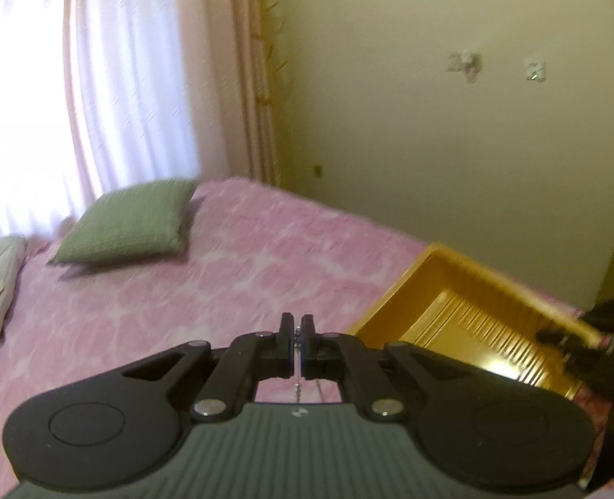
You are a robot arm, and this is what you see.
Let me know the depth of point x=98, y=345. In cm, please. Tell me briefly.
The range from the camera to point x=98, y=345 is 44 centimeters.

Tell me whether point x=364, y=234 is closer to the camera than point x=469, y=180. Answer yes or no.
yes

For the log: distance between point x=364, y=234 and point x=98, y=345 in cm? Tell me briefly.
Going straight from point x=364, y=234 to point x=98, y=345 covers 62 centimeters.

